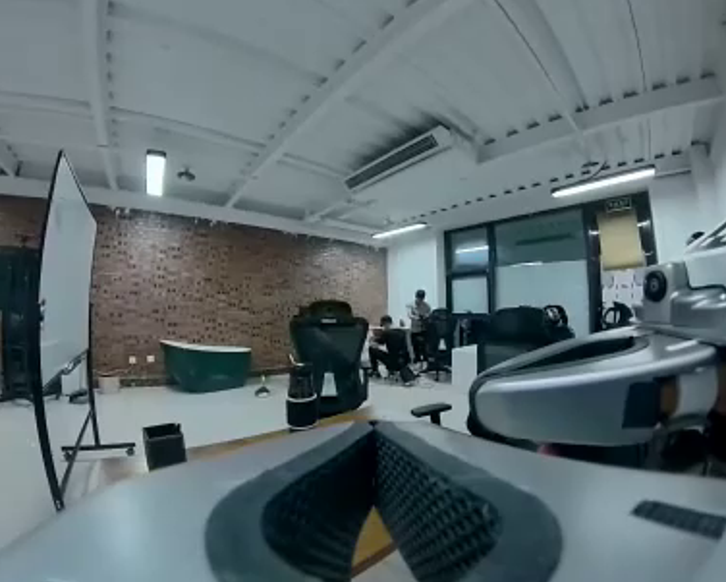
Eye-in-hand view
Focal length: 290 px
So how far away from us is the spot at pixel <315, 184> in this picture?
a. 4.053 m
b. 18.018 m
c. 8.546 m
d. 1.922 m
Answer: a. 4.053 m
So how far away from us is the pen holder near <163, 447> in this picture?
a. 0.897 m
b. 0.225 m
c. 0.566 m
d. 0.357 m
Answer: c. 0.566 m
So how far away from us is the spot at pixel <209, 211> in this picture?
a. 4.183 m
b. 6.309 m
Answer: a. 4.183 m
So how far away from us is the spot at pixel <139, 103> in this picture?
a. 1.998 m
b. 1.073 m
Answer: a. 1.998 m
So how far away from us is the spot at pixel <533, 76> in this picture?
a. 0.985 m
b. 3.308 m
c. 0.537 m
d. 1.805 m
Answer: d. 1.805 m
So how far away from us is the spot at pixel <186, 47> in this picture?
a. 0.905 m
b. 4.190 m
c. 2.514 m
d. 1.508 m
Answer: d. 1.508 m
